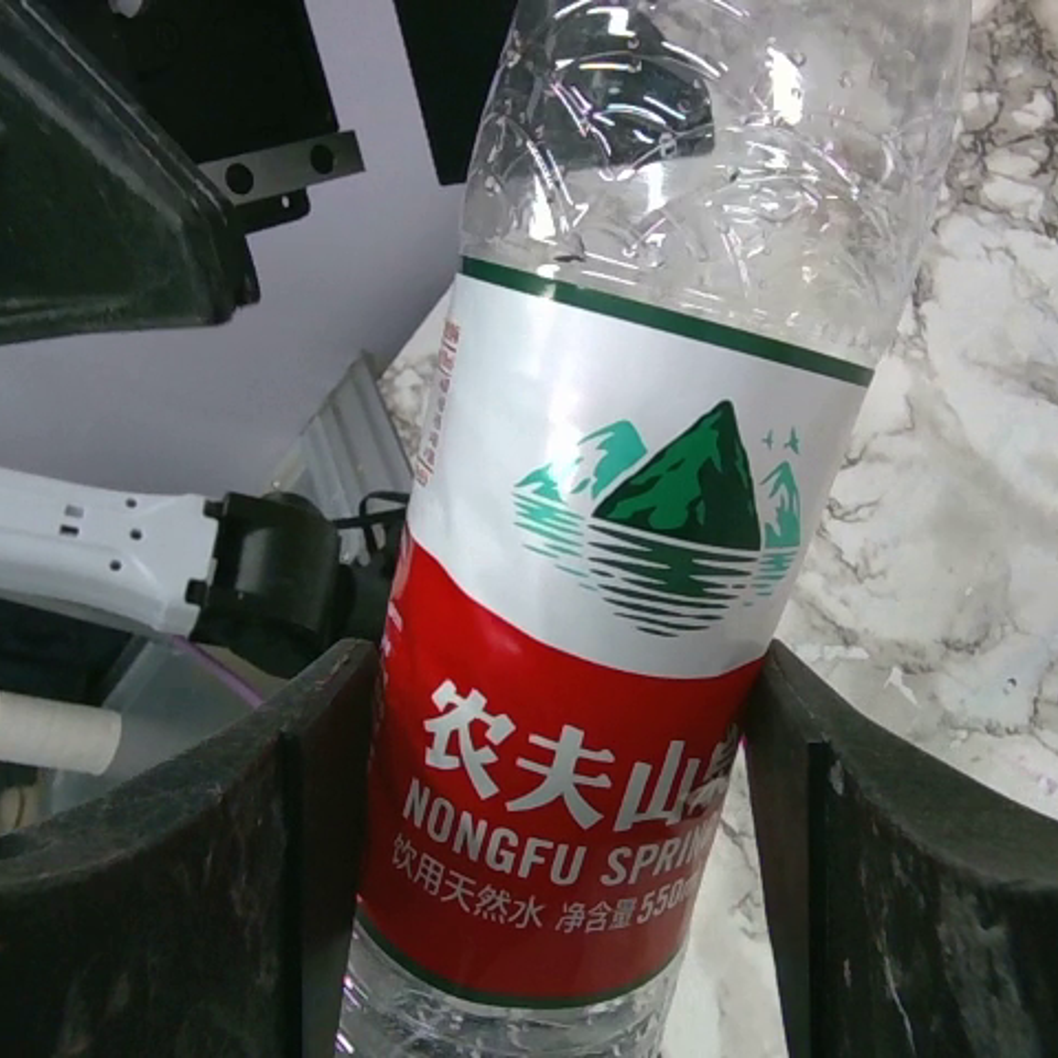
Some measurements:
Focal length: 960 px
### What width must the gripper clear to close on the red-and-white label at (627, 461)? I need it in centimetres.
4.6 centimetres

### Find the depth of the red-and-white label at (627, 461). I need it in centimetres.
10.5 centimetres

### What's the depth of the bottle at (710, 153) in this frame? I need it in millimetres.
100 millimetres

